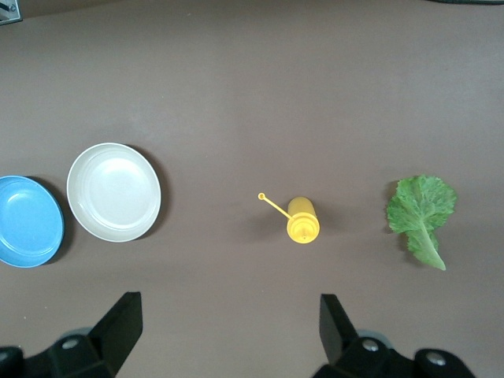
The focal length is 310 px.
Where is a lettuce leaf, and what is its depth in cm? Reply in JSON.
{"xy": [420, 206], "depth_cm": 53.7}
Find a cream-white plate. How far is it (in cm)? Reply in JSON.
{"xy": [113, 183], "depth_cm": 61.3}
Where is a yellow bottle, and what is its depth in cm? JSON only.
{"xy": [303, 227], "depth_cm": 43.8}
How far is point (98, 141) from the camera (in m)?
0.611
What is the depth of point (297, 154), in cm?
57.0
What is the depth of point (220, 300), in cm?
63.1
